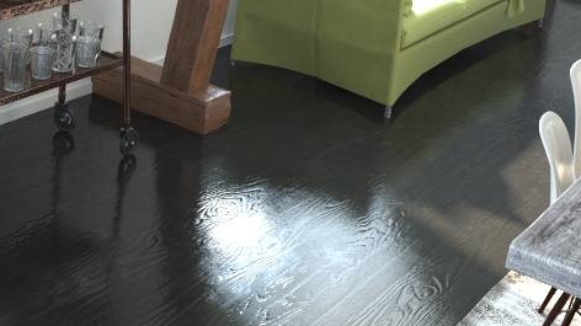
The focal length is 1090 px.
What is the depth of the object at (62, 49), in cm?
388.2
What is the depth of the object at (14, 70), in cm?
364.8
